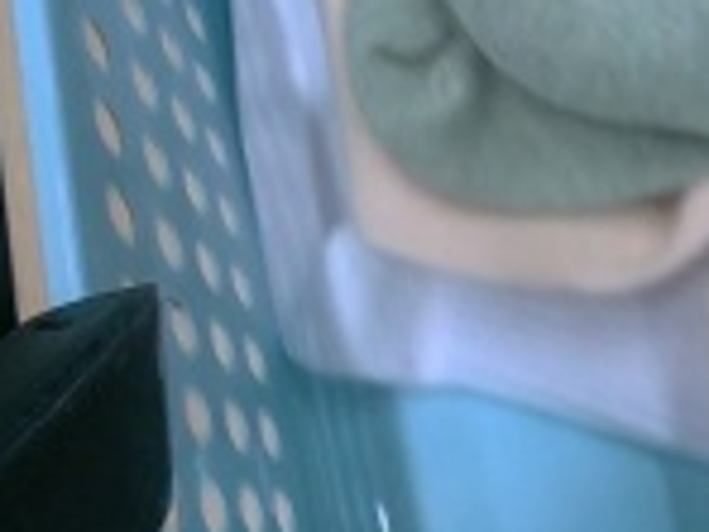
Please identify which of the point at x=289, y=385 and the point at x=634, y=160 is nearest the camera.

The point at x=634, y=160

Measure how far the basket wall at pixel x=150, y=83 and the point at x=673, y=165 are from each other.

3.7 in

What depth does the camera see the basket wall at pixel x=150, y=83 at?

7.6 in

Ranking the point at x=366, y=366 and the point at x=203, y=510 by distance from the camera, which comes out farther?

The point at x=366, y=366

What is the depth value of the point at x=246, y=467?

7.2 in

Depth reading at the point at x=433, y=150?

7.5 in

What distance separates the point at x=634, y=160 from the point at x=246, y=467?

3.5 in

